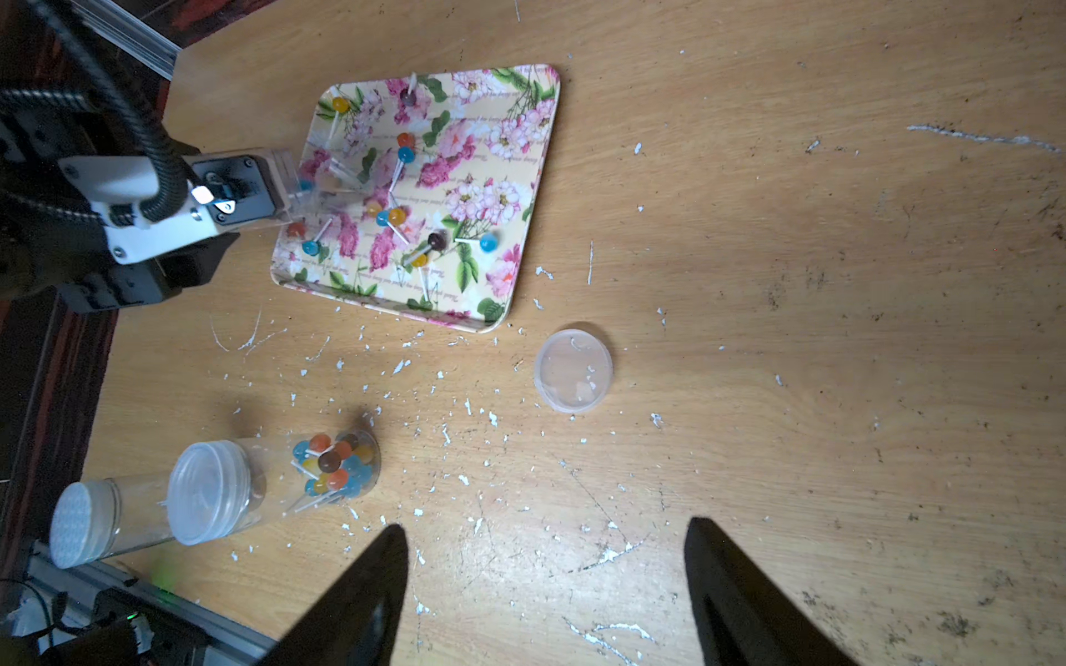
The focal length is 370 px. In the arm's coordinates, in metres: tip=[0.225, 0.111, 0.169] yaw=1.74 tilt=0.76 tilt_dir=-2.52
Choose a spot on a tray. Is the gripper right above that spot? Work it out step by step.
Tray: pixel (520, 173)
Spot straight below the gripper: (637, 467)
Error right in the image ≈ -0.085 m
Error up in the image ≈ 0.213 m
Image right, in the arm's axes = (cos(yaw), sin(yaw)) = (cos(1.74), sin(1.74)) = (-0.168, 0.986)
Image up, in the arm's axes = (-sin(yaw), cos(yaw)) = (-0.986, -0.168)
Move = error right × image right + error up × image up = -0.085 × (-0.168, 0.986) + 0.213 × (-0.986, -0.168) = (-0.196, -0.120) m
Goal = tip + move = (0.225, 0.111) + (-0.196, -0.120) = (0.029, -0.009) m
Distance to move = √((-0.196)² + (-0.120)²) = 0.230 m
Lined up (within 0.02 m)? 0.230 ≥ 0.02, so no
